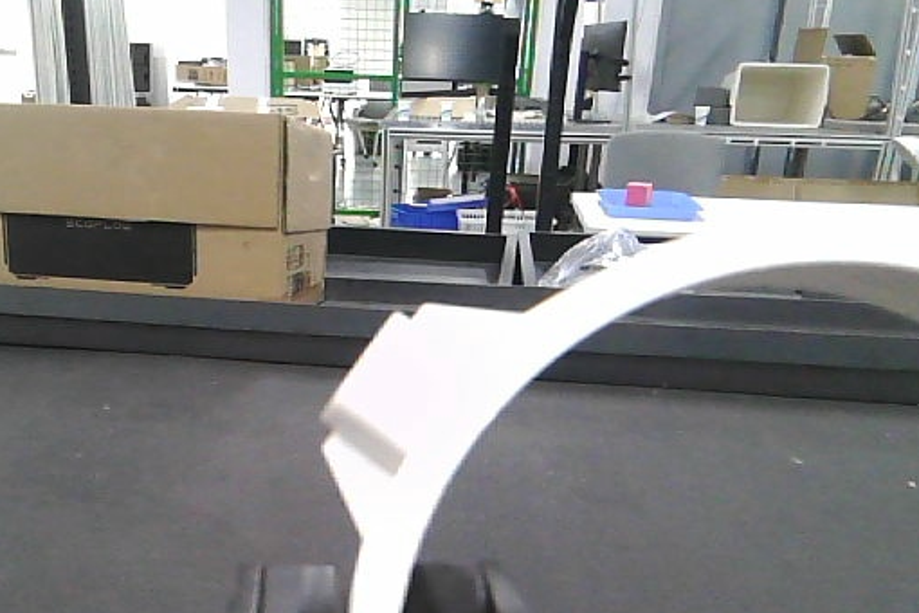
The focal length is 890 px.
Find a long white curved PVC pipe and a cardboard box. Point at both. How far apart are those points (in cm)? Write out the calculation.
Long white curved PVC pipe: at (438, 372), depth ≈ 11.5 cm
Cardboard box: at (90, 199), depth ≈ 107.4 cm
Offset in the image plane ≈ 40.8 cm
Depth offset = 107.4 - 11.5 = 95.9 cm
Distance = √(offset in the image plane² + depth offset²) = √(40.8² + 95.9²) = 104.2 cm
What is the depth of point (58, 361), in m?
1.085
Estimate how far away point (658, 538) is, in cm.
71.6
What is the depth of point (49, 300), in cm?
109.1
